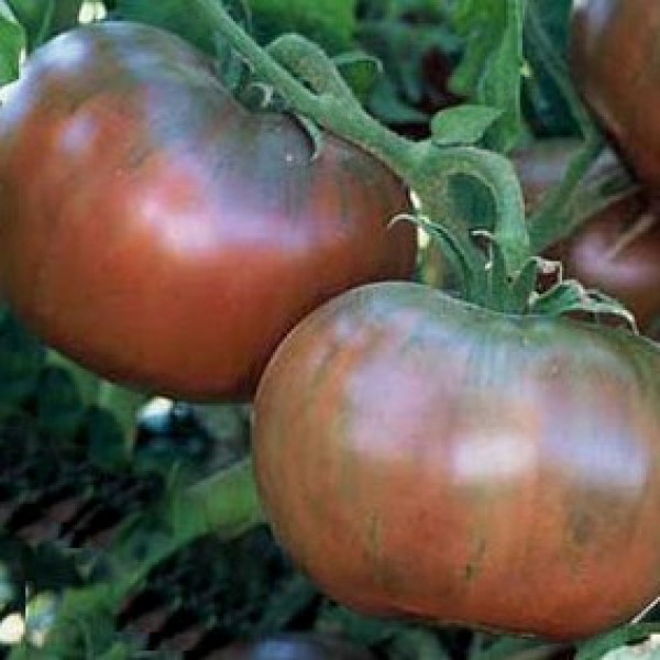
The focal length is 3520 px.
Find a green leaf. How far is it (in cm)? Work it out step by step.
Position in the image: (463, 124)
Opposite edges: (431, 133), (503, 111)
Size in pixels = sqrt((503 - 431)^2 + (133 - 111)^2) = 75 px
Physical size ≈ 1.8 cm
Depth = focal length * physical size / size in pixels = 3520 * 1.8 / 75 = 84.5 cm
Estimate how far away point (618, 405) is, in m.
0.80
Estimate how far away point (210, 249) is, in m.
0.85
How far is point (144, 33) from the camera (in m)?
0.88
